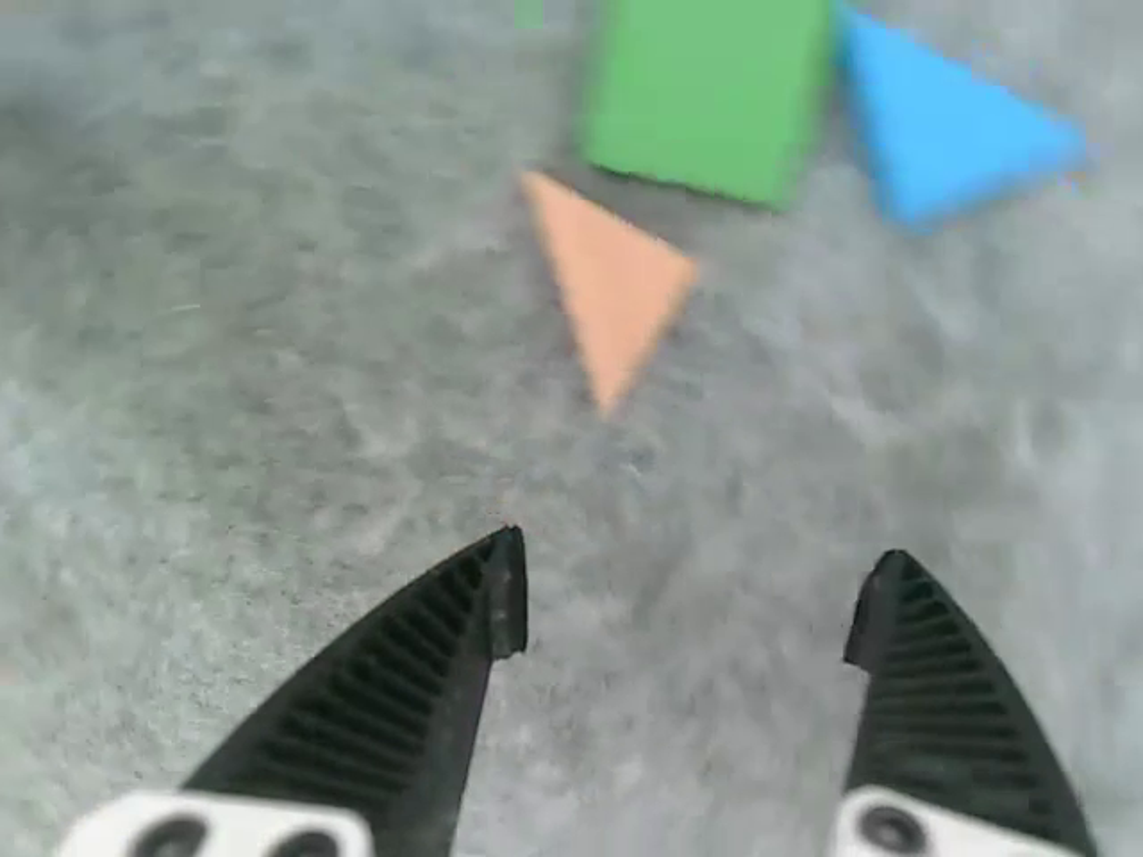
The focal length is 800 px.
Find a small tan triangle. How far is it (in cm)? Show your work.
Position in the image: (613, 284)
Endpoints: (561, 293), (681, 252)
Size in pixels = sqrt((681 - 561)**2 + (293 - 252)**2) = 127 px
Physical size ~ 2.4 cm
Distance from the camera = focal length * physical size / size in pixels = 800 * 2.4 / 127 = 15.1 cm
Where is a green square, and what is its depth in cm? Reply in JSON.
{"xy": [709, 90], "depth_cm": 13.3}
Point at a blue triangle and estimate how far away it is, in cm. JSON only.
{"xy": [938, 122], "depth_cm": 13.5}
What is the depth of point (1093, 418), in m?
0.168
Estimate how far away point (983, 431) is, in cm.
16.9
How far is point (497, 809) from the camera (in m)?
0.221
